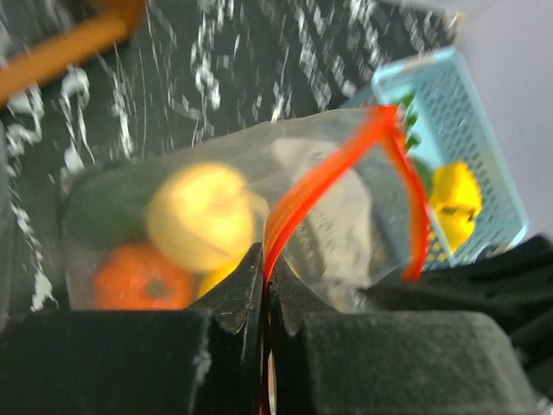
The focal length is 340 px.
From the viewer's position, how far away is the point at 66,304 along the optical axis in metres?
0.270

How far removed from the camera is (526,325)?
7.37 inches

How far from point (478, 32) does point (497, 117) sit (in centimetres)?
18.6

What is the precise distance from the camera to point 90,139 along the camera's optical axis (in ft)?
0.990

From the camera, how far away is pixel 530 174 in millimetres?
631

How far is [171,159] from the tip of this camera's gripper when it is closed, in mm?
221

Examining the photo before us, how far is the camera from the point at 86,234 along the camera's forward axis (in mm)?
286

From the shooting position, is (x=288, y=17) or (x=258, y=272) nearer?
(x=258, y=272)

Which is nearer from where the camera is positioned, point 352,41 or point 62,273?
point 62,273

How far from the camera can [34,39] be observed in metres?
0.291

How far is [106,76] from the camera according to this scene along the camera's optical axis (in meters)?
0.319

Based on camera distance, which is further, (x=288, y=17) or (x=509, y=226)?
(x=509, y=226)

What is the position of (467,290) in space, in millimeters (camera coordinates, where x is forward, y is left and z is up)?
(210, -124, -50)

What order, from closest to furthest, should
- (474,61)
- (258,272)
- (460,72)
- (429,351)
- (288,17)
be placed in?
(429,351), (258,272), (288,17), (460,72), (474,61)

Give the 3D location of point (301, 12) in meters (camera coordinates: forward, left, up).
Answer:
(0.467, -0.044, 0.274)

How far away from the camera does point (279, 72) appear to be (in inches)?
16.78

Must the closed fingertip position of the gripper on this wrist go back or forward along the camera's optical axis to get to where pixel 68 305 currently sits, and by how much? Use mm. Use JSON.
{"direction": "forward", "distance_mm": 122}

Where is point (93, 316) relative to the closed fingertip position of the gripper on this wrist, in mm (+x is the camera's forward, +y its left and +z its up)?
(-116, 16, 8)

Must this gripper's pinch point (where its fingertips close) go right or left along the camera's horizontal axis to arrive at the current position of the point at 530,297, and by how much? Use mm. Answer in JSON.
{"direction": "right", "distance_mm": 145}

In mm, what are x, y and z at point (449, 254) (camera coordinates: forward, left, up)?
(394, -210, -53)

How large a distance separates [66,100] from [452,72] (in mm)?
507

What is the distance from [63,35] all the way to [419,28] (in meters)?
0.580

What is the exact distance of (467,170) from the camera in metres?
0.500

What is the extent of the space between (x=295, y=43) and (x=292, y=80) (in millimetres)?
59

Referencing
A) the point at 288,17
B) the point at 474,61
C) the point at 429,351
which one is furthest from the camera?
the point at 474,61

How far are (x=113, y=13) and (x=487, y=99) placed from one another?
70.4 centimetres

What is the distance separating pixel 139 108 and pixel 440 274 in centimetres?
30.0
